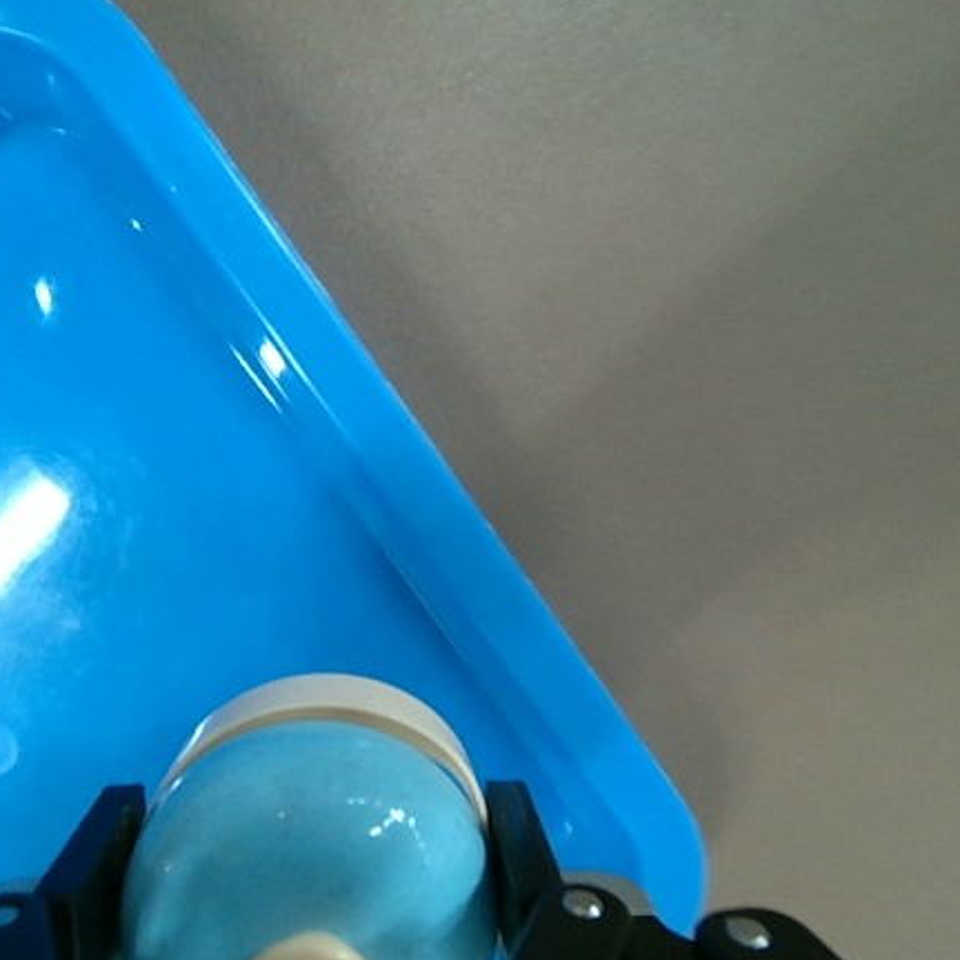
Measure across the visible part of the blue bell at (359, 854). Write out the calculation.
Real span: about 5.0 cm
Opposite edges: (134, 854), (487, 854)
Span in pixels = 487 - 134 = 353 px
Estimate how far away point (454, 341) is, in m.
0.201
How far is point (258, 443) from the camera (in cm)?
20.1
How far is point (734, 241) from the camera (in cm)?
19.6
